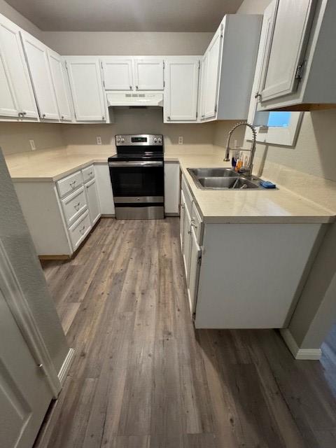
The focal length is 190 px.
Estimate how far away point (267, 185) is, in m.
1.375
